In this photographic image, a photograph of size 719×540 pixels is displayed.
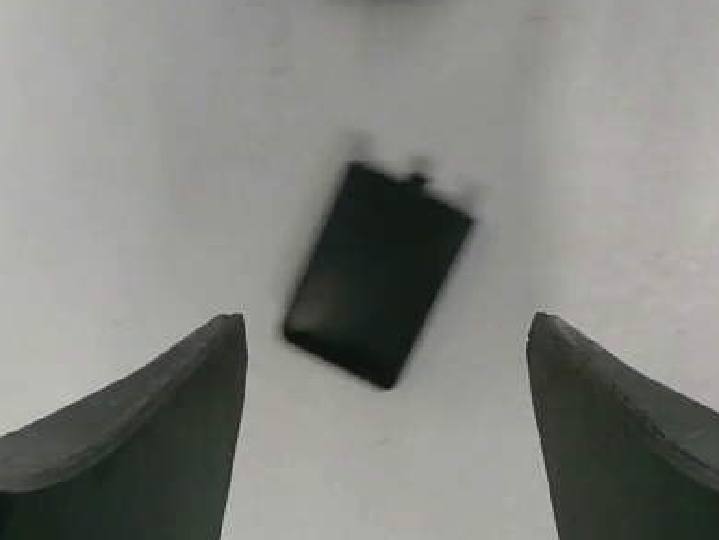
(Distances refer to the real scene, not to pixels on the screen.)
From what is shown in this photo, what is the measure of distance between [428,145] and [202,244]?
0.072m

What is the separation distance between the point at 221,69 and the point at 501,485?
0.475ft

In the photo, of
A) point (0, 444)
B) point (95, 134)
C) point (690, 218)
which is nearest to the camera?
point (0, 444)

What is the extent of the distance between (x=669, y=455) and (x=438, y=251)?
0.415 ft

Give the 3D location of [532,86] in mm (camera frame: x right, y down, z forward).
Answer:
(45, -48, 187)

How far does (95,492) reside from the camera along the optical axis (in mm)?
78

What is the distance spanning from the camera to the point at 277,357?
21.9cm

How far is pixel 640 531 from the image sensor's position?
0.277 ft

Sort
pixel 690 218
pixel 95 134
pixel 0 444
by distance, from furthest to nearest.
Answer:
pixel 95 134
pixel 690 218
pixel 0 444

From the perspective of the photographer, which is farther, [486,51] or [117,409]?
[486,51]

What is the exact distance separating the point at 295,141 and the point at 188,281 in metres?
0.054

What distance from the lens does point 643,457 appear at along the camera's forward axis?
83 mm

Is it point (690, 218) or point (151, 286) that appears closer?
point (690, 218)

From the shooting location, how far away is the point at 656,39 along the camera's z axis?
0.178 meters

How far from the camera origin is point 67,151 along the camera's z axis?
0.216 m

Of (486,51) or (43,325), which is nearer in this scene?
(486,51)

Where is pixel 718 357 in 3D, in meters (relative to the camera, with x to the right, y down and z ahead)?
(0.098, 0.024, 0.194)

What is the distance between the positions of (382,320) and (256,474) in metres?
0.066

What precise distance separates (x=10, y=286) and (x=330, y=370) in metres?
0.105

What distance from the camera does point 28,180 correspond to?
0.725 ft

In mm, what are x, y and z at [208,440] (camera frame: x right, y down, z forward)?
(-25, 28, 123)

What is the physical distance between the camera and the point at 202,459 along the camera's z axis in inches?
4.69

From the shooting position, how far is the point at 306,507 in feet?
0.753
